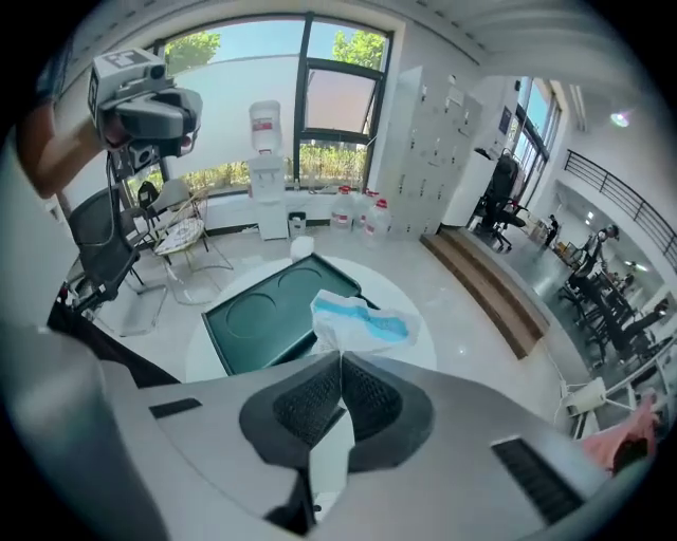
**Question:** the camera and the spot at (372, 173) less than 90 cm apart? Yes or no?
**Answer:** No.

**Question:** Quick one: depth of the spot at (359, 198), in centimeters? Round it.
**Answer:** Roughly 186 cm from the viewpoint.

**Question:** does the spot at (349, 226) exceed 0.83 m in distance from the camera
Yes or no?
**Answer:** Yes.

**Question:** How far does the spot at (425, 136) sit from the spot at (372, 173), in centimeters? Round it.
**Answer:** Approximately 87 cm.

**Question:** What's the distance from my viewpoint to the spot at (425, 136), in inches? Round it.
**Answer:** About 49 in from the camera.

